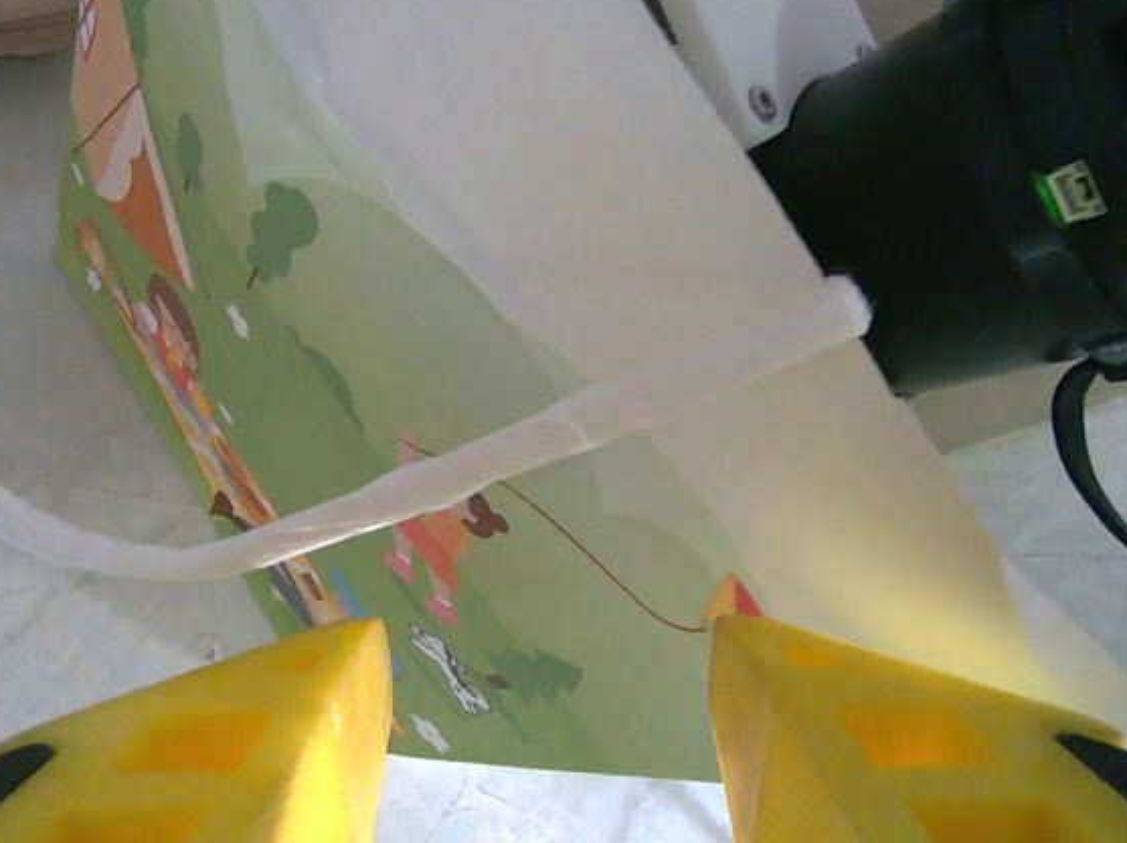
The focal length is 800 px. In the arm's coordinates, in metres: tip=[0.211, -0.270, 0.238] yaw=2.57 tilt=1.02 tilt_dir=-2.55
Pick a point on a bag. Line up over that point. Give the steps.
Bag: pixel (429, 261)
Where the gripper would land: (191, 713)
Offset right in the picture ≈ -0.014 m, after correcting for the viewing angle (in raw pixels, the point is right of the landing spot)
Offset up in the picture ≈ 0.057 m
Picture right, in the arm's axes = (cos(yaw), sin(yaw)) = (cos(2.57), sin(2.57)) = (-0.841, 0.541)
Picture up, in the arm's axes = (-sin(yaw), cos(yaw)) = (-0.541, -0.841)
Move = offset right × picture right + offset up × picture up = -0.014 × (-0.841, 0.541) + 0.057 × (-0.541, -0.841) = (-0.019, -0.056) m
Goal = tip + move = (0.211, -0.270) + (-0.019, -0.056) = (0.192, -0.326) m
Distance to move = √((-0.019)² + (-0.056)²) = 0.059 m
Lined up already (within 0.02 m)? 0.059 ≥ 0.02, so no
